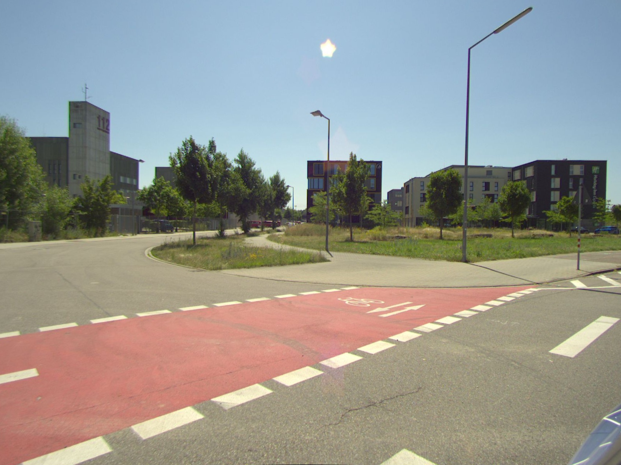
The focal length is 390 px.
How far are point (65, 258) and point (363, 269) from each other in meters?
11.8

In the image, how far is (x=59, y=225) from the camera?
2921 cm

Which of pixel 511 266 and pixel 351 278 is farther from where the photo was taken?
pixel 511 266

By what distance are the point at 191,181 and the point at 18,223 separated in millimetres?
13813

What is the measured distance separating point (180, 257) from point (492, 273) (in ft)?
36.7

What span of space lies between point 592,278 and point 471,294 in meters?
5.92

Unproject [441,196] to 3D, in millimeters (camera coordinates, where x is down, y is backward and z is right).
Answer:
(-3422, -38062, 12918)

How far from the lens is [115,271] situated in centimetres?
1188

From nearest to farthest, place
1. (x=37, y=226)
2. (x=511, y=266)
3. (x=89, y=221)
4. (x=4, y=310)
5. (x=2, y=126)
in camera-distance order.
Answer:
(x=4, y=310), (x=511, y=266), (x=37, y=226), (x=2, y=126), (x=89, y=221)

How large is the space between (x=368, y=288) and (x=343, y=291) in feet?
2.36

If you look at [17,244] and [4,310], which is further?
[17,244]

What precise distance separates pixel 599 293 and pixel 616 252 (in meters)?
16.1

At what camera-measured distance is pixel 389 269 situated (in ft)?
42.1

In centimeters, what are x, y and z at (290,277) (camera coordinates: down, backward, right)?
(126, -1132, -59)

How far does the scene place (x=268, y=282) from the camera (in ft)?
33.7

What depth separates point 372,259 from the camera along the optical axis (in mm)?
16140

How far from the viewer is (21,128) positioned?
2799cm

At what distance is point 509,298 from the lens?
8011 millimetres

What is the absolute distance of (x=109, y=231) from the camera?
3953cm

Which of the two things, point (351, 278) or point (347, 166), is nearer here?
point (351, 278)

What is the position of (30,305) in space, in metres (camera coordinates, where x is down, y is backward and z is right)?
(1.28, -7.00, -5.11)

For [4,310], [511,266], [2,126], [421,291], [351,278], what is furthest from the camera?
[2,126]

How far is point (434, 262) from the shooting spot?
1457cm
